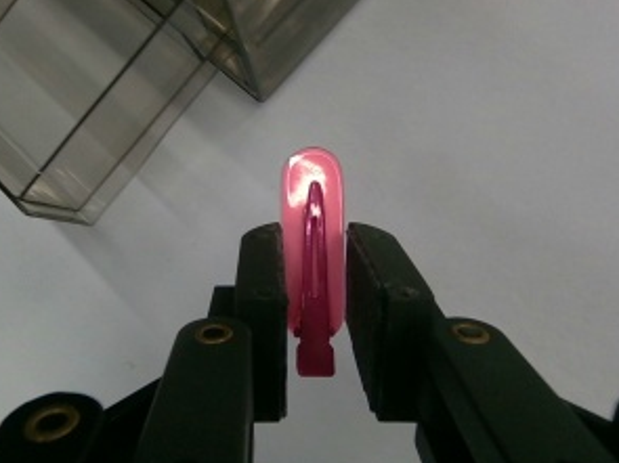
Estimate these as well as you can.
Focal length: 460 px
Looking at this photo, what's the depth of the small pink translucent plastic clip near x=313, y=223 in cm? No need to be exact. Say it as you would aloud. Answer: ten centimetres
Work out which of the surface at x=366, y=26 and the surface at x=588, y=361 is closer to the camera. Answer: the surface at x=588, y=361
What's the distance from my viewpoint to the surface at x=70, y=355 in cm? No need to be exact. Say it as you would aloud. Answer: seventeen centimetres
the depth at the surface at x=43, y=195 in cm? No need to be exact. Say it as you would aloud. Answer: twelve centimetres
